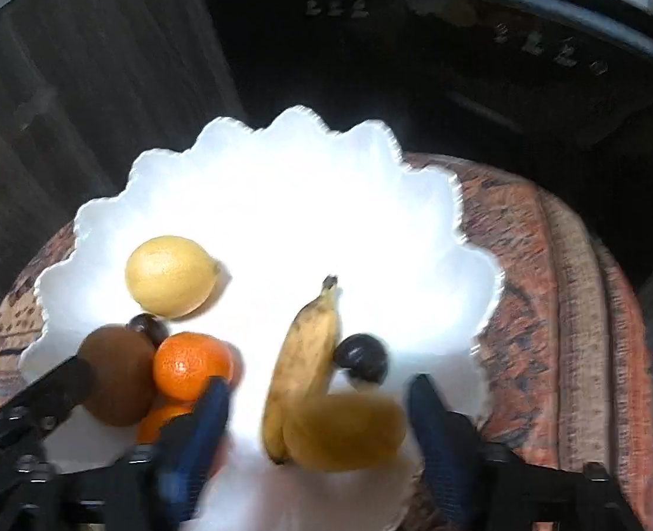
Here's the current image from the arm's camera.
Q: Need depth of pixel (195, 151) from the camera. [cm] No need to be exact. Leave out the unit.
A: 26
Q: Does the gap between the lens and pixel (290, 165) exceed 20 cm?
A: yes
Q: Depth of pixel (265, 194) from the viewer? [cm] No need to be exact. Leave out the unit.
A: 26
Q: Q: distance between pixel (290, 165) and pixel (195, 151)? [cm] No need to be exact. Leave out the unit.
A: 8
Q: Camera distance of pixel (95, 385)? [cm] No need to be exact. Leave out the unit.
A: 16
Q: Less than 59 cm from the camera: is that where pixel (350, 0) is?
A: yes
